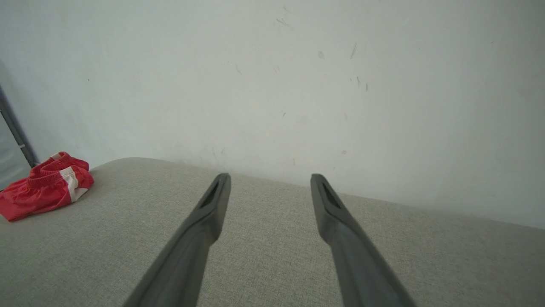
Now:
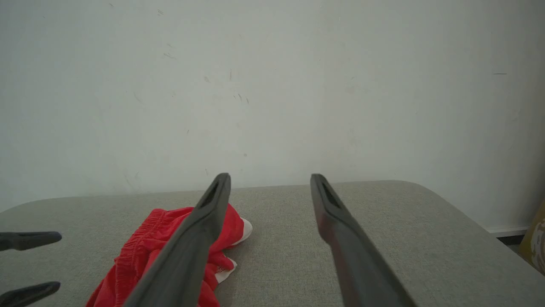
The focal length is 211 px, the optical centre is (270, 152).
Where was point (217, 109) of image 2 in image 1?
[324, 94]
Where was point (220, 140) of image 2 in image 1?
[317, 131]
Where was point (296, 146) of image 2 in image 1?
[414, 156]
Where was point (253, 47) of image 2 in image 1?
[396, 16]
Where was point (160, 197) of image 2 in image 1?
[248, 185]
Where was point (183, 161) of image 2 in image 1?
[270, 146]
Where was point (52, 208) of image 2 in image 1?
[146, 172]
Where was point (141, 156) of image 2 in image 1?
[229, 132]
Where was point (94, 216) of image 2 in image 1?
[184, 193]
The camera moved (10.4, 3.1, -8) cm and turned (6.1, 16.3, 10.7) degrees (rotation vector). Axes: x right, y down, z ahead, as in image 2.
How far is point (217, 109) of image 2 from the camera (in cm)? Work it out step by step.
Same point in image 1: (324, 94)
Lens distortion: small
With the camera's turn undone = (324, 94) rotated by (-6.1, -16.3, -10.7) degrees = (254, 116)
Disparity in x = 254 - 217 = 37 px
Pixels from centre = 254 - 270 = -16 px
Depth = (focal length * move right - pixels from centre * move ahead) / disparity = (211 * 10.4 - (-16) * (-8)) / 37 = (2194.4 - 128) / 37 = 2066.4 / 37 = 55.8 cm
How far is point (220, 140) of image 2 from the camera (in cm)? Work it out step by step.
Same point in image 1: (317, 131)
Lens distortion: small
With the camera's turn undone = (317, 131) rotated by (-6.1, -16.3, -10.7) degrees = (254, 151)
Disparity in x = 254 - 220 = 34 px
Pixels from centre = 254 - 270 = -16 px
Depth = (focal length * move right - pixels from centre * move ahead) / disparity = (211 * 10.4 - (-16) * (-8)) / 34 = (2194.4 - 128) / 34 = 2066.4 / 34 = 60.8 cm
